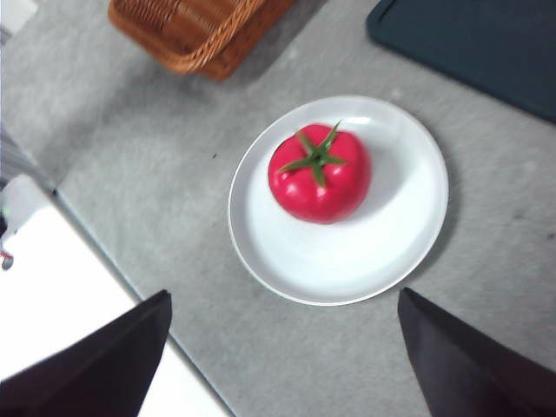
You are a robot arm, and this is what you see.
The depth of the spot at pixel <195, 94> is 17.6 inches.
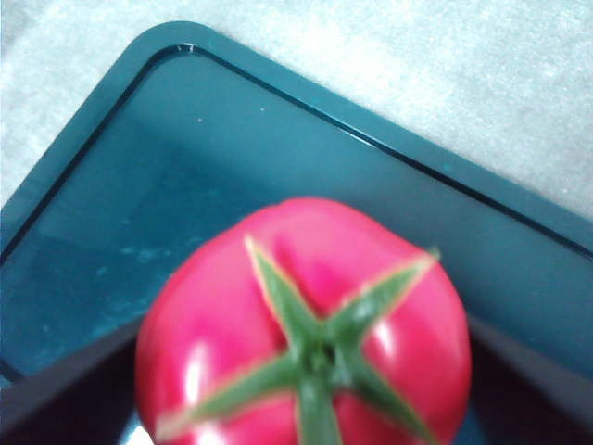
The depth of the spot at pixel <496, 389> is 3.8 inches.
